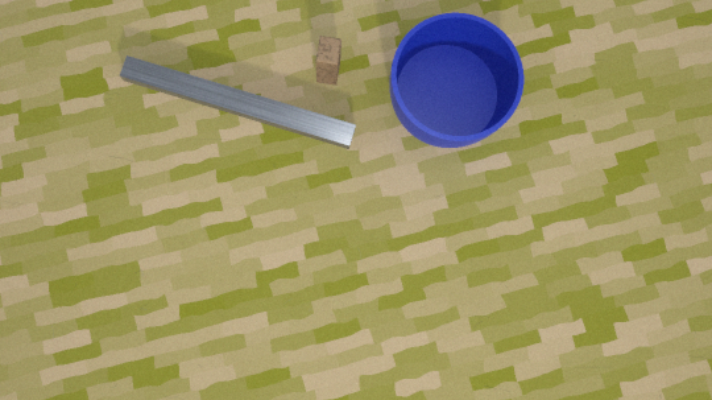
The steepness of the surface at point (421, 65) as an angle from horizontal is 0°.
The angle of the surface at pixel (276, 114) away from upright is 89°.
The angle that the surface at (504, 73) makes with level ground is 84°.
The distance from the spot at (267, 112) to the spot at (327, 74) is 0.046 m.
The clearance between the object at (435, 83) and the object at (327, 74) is 0.033 m.
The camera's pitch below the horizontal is 83°.
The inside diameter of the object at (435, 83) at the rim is 0.074 m.
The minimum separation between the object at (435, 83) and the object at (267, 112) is 0.026 m.
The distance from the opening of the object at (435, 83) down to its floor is 0.044 m.
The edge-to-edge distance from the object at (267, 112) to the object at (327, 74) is 0.022 m.
